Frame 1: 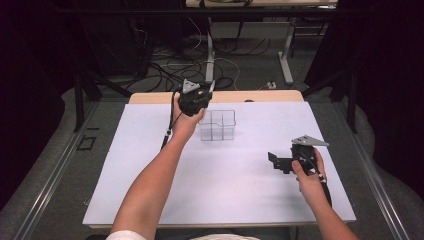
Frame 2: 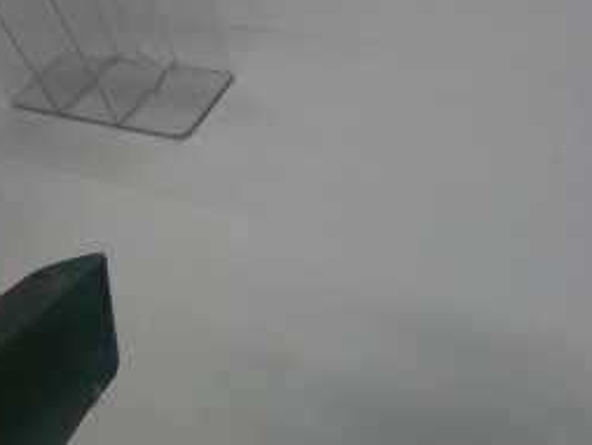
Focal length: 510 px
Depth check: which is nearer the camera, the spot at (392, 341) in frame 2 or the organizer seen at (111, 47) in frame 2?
the spot at (392, 341) in frame 2

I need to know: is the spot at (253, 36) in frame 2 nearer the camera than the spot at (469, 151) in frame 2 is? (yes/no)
no

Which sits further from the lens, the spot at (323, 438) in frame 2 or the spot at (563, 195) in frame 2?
the spot at (563, 195) in frame 2

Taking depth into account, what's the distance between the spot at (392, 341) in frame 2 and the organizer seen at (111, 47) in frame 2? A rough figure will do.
177 millimeters

